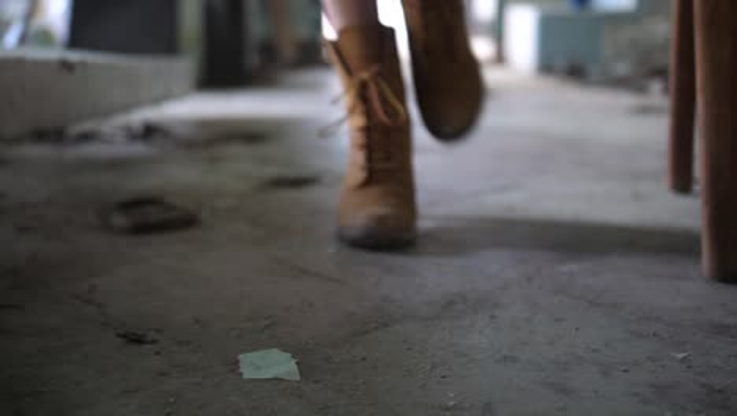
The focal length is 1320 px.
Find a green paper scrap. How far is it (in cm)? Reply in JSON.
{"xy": [268, 366], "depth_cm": 108.7}
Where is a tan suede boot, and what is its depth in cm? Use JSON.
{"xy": [375, 142], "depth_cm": 143.4}
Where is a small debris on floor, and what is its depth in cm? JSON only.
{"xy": [147, 216], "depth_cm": 146.8}
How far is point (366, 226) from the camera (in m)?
1.384
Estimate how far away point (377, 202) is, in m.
1.411
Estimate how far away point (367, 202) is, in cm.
141.4
